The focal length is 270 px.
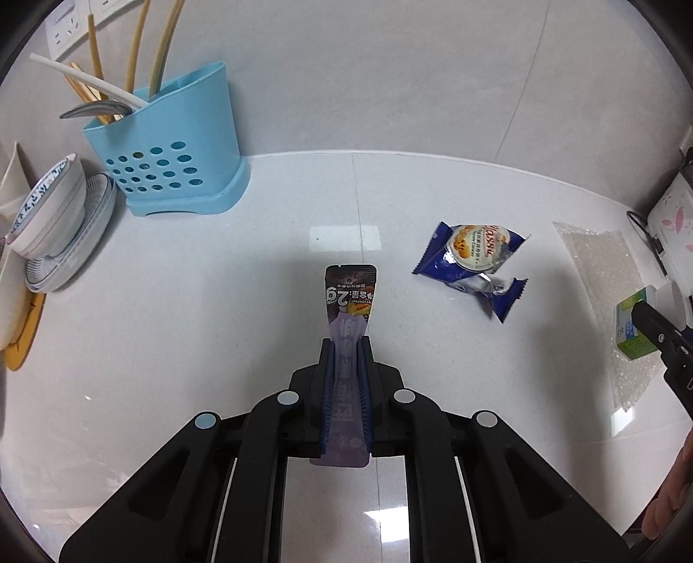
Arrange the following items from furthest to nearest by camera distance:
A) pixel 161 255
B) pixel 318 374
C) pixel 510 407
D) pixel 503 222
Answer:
1. pixel 503 222
2. pixel 161 255
3. pixel 510 407
4. pixel 318 374

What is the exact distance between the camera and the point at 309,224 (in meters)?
0.23

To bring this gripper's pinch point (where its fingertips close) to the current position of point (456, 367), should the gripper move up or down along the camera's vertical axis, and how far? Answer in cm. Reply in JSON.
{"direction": "down", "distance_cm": 2.5}

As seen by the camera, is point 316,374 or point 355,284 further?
point 355,284

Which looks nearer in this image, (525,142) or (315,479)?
(315,479)

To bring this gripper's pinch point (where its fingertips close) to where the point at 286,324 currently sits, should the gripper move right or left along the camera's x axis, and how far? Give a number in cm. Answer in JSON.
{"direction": "left", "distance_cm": 4.1}

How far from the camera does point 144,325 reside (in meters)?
0.18

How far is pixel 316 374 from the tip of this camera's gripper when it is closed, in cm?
4.0

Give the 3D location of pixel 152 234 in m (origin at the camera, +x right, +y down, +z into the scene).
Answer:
(-0.203, -0.053, 0.226)

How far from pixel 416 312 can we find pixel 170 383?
19.6 cm

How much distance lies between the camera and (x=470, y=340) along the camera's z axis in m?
0.18

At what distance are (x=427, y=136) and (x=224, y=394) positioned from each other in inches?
12.93

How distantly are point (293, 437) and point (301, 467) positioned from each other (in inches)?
4.20

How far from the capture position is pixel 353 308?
5.22 inches

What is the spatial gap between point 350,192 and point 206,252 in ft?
0.49

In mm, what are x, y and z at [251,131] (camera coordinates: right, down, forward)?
(-104, -172, 252)

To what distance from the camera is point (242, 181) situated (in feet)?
0.80

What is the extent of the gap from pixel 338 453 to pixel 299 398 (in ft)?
0.17

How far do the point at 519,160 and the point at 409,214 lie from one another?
0.22 meters

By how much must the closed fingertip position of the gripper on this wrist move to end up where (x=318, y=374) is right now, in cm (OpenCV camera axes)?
(-0.9, -0.3, -4.0)

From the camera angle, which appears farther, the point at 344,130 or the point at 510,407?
the point at 344,130

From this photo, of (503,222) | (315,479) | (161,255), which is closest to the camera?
(315,479)

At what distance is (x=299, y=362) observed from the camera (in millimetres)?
174

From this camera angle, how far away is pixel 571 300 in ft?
0.66

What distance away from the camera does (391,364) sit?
0.573 ft

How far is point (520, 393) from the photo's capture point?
0.530 feet

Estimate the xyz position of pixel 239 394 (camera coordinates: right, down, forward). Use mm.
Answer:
(-71, 75, 161)
